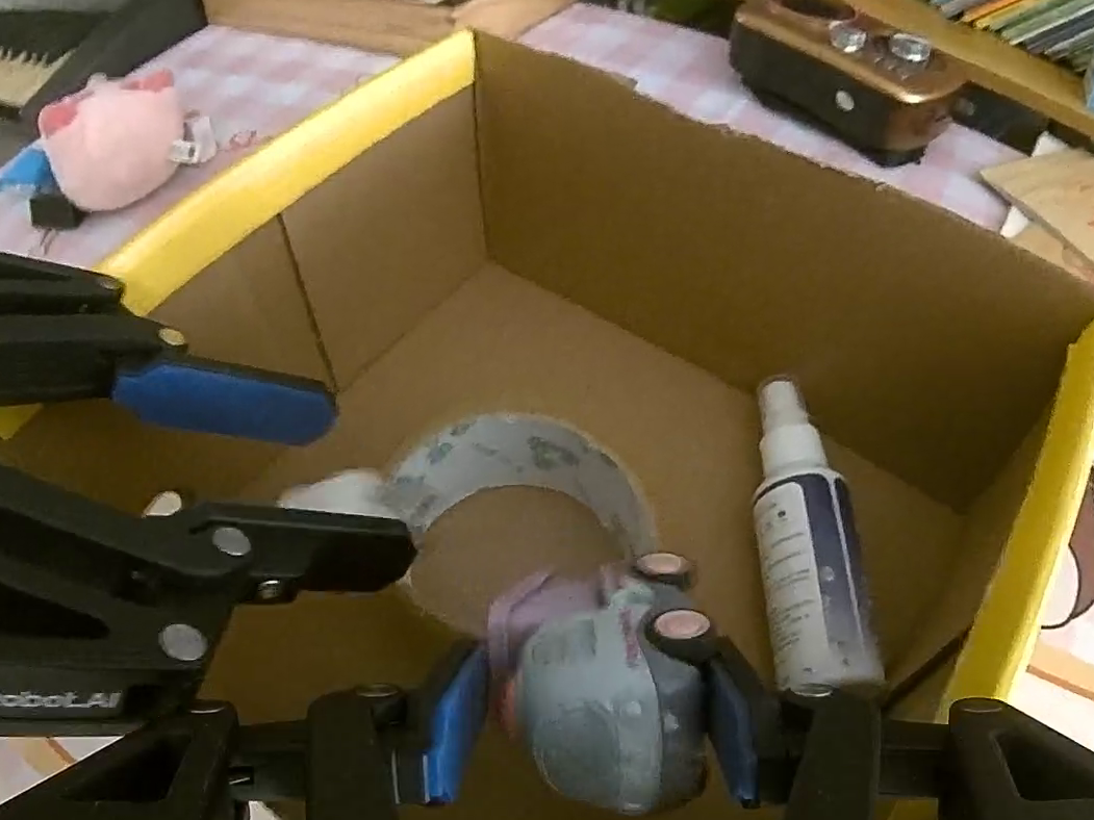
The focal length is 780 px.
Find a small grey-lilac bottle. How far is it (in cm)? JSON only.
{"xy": [608, 724], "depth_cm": 12.0}
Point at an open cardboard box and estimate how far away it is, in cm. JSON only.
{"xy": [696, 209], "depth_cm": 24.9}
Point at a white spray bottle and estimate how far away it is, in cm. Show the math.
Pixel: (811, 558)
Endpoints: (757, 544), (855, 527)
Span in pixels = √((855 - 757)² + (544 - 527)²) = 99 px
Real span ≈ 3.1 cm
Distance from the camera = focal length · real span / span in pixels = 780 · 3.1 / 99 = 24.4 cm
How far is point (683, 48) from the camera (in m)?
0.477
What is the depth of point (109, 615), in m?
0.094
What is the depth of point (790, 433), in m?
0.259
